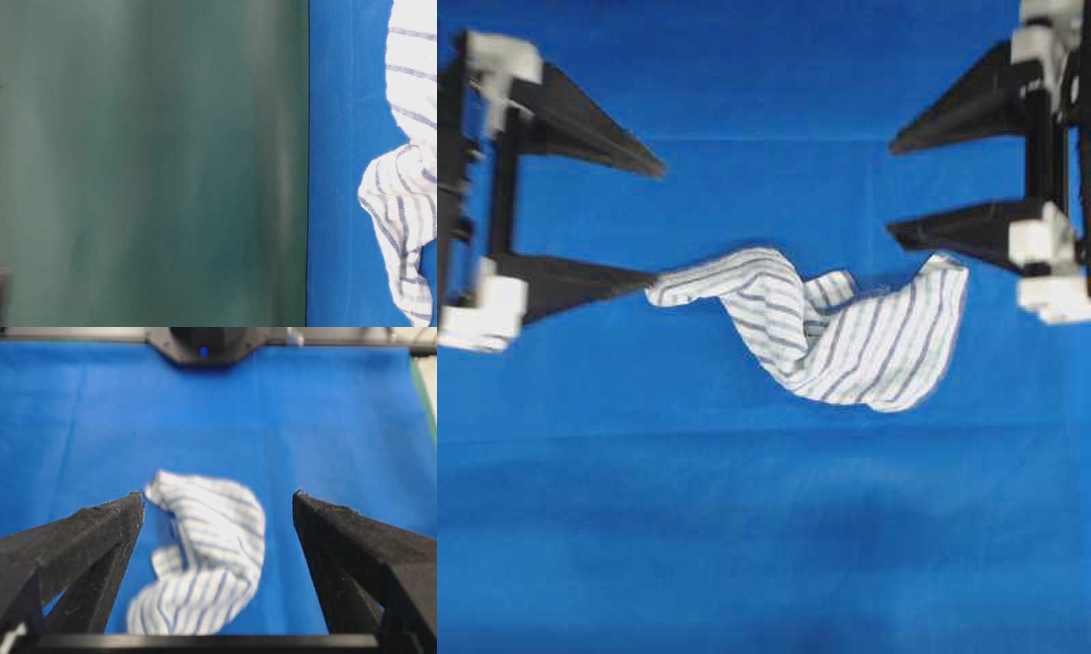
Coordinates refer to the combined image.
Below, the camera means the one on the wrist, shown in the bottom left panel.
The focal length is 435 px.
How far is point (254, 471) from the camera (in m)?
0.560
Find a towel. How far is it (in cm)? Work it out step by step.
Position in the image: (212, 552)
Edges: (153, 552), (262, 568)
Apparent span = √((262 - 153)² + (568 - 552)²) = 110 px
True span ≈ 12.2 cm
Distance = focal length × true span / apparent span = 435 × 12.2 / 110 = 48.2 cm
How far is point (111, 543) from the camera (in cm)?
13.3
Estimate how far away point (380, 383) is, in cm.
64.0
